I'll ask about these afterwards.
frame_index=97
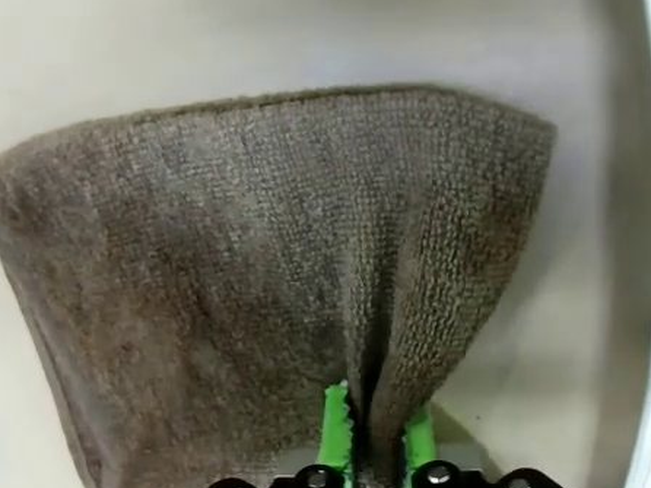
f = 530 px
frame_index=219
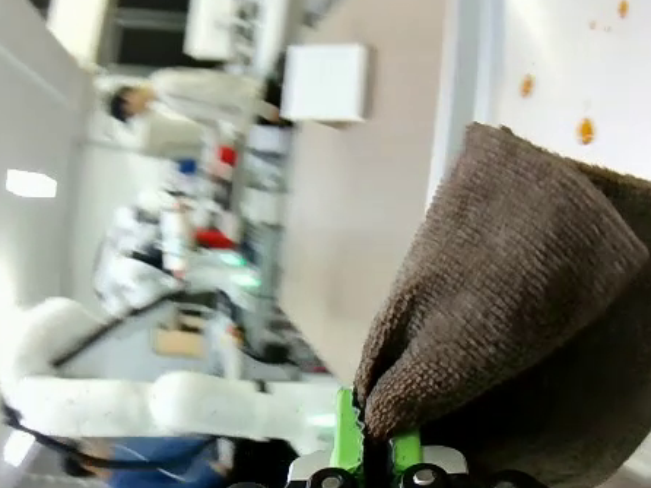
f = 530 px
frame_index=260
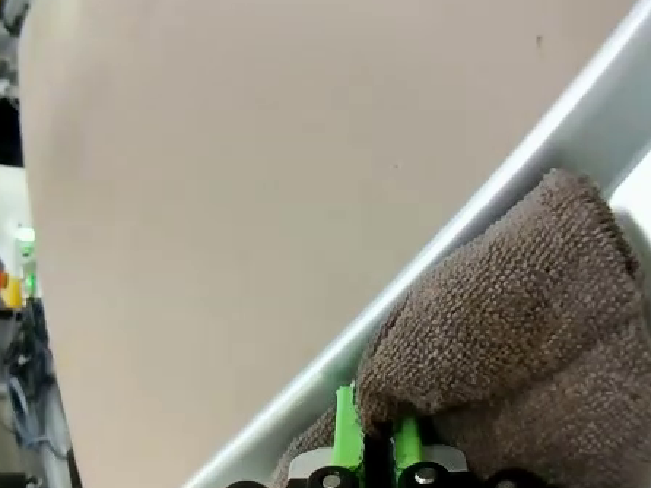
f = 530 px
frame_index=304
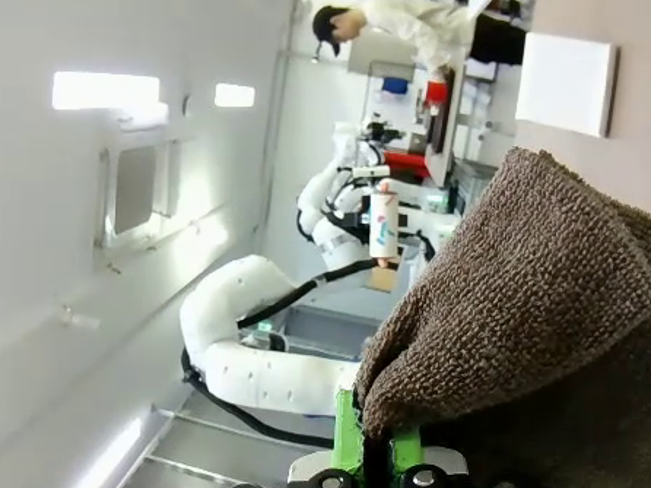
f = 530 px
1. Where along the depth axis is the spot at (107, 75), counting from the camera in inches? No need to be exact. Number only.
98
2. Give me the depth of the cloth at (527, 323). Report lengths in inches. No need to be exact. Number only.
4
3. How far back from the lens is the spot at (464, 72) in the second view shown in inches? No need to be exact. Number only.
16
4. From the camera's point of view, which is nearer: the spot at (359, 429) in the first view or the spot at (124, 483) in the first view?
spot at (359, 429) in the first view
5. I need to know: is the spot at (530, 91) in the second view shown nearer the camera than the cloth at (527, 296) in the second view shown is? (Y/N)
N
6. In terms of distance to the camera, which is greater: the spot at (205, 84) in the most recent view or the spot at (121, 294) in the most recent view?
spot at (205, 84) in the most recent view
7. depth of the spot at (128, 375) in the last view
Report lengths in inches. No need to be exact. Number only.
129
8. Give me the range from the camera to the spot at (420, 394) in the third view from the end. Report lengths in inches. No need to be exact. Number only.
4
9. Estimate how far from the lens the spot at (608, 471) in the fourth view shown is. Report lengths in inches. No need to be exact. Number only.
5
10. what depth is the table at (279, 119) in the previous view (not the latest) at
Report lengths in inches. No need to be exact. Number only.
9
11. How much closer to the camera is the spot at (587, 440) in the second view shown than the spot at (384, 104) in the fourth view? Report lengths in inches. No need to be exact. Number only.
219
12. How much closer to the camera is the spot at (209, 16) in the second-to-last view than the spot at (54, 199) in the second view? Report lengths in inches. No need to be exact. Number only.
173
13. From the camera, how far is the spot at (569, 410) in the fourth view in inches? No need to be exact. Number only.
5
